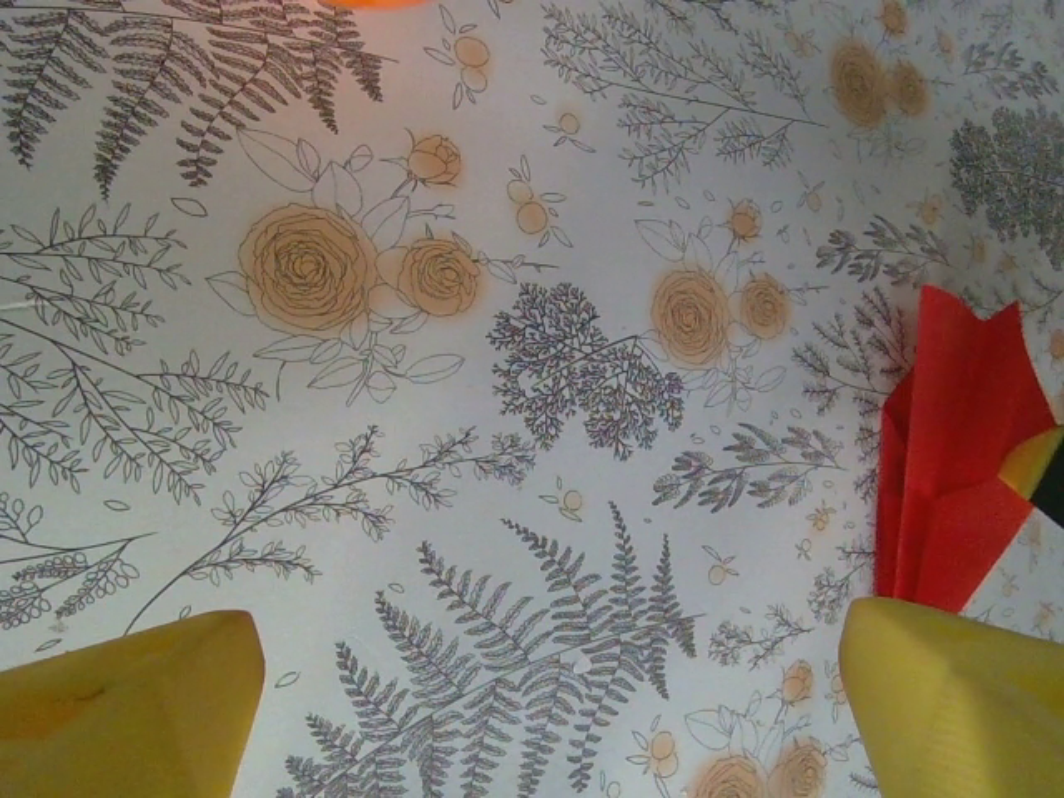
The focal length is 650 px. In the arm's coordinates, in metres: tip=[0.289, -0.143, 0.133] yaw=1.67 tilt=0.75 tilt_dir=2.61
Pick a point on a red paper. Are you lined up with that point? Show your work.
Red paper: at (970, 403)
Spot straight below the gripper: (365, 560)
Error right in the picture ≈ 0.286 m
Error up in the picture ≈ 0.057 m
Picture right, in the arm's axes = (cos(yaw), sin(yaw)) = (cos(1.67), sin(1.67)) = (-0.099, 0.995)
Picture up, in the arm's axes = (-sin(yaw), cos(yaw)) = (-0.995, -0.099)
Move = error right × picture right + error up × picture up = 0.286 × (-0.099, 0.995) + 0.057 × (-0.995, -0.099) = (-0.085, 0.279) m
New position = tip + move = (0.289, -0.143) + (-0.085, 0.279) = (0.204, 0.136) m
Distance to move = √((-0.085)² + 0.279²) = 0.292 m
Lined up (within 0.02 m)? 0.292 ≥ 0.02, so no
